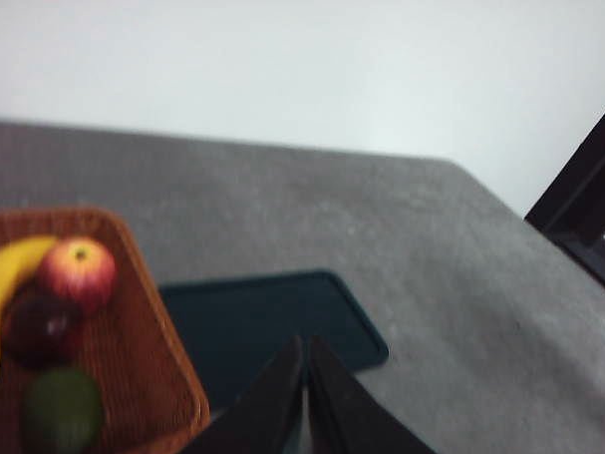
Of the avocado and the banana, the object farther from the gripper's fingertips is the banana.
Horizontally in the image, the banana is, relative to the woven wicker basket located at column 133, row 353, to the left.
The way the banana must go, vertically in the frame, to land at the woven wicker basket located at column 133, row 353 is down.
